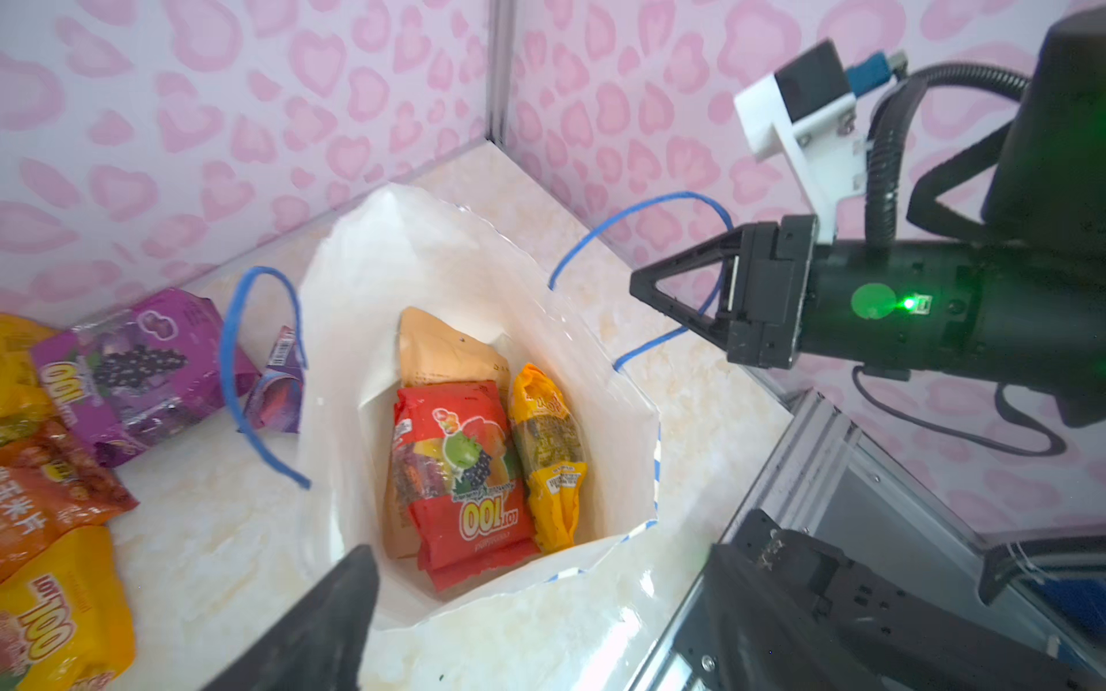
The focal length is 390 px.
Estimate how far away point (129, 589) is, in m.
0.381
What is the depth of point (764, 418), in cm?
58.1
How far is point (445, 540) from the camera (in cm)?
33.7
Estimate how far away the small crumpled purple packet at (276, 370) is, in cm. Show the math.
True span ≈ 12.4 cm
Edges: (269, 428), (282, 327)
Span in the image = √((282 - 269)² + (428 - 327)²) = 102 px
Distance from the camera = focal length · true span / span in the image = 390 · 12.4 / 102 = 47.4 cm
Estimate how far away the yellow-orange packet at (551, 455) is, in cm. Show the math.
True span ≈ 6.0 cm
Edges: (522, 462), (582, 449)
Span in the image = √((582 - 522)² + (462 - 449)²) = 61 px
Distance from the camera = focal length · true span / span in the image = 390 · 6.0 / 61 = 38.4 cm
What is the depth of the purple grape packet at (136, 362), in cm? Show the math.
True span ≈ 14.5 cm
Edges: (112, 313), (173, 435)
Span in the image = √((173 - 112)² + (435 - 313)²) = 136 px
Distance from the camera = focal length · true span / span in the image = 390 · 14.5 / 136 = 41.6 cm
